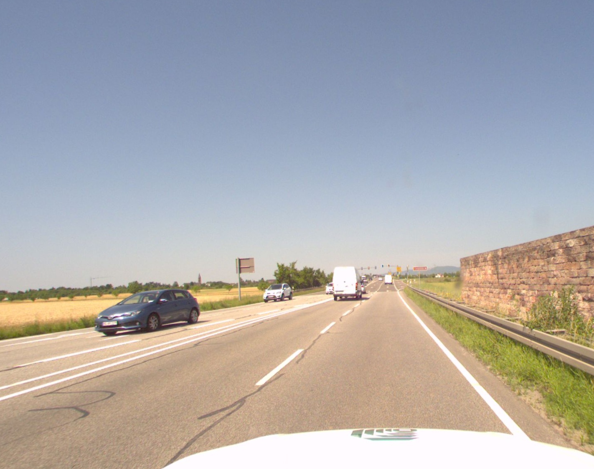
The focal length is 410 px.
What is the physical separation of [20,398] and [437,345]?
7344 millimetres

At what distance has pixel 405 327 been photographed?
40.0ft

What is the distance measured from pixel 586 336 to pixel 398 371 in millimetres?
2952

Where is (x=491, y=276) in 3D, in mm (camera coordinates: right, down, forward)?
(6502, 1349, 12530)

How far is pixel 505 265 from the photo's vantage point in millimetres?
11161

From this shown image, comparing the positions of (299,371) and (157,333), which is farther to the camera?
(157,333)

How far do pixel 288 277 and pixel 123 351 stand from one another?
64333 millimetres

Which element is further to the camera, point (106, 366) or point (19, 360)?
point (19, 360)

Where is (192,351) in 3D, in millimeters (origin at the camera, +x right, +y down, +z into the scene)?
(-2285, 2677, 9735)

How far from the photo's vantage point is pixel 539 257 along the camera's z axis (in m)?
8.78

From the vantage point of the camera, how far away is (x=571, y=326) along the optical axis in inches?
211

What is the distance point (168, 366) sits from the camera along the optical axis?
8.07m

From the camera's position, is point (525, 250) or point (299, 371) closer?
point (299, 371)

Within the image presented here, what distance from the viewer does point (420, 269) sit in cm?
4178

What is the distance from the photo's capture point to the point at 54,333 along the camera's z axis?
19485 mm

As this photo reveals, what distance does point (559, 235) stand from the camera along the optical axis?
765cm

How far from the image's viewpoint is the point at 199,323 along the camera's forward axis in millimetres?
17506

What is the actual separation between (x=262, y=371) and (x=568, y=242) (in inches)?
255

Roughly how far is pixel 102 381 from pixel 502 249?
410 inches

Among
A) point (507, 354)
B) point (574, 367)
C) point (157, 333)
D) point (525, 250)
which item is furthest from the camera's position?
point (157, 333)

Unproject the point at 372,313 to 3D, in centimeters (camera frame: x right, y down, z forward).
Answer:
(351, 357, 1795)

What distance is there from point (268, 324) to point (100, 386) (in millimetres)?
8677

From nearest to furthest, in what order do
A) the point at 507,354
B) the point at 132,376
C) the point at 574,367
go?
the point at 574,367 < the point at 507,354 < the point at 132,376
